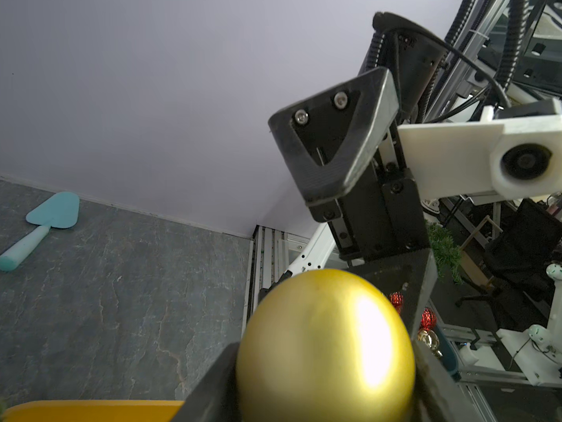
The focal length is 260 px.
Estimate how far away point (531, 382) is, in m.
0.724
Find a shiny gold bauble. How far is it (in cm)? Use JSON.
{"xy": [324, 358], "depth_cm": 7.3}
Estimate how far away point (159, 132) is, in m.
0.590
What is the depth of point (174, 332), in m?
0.463
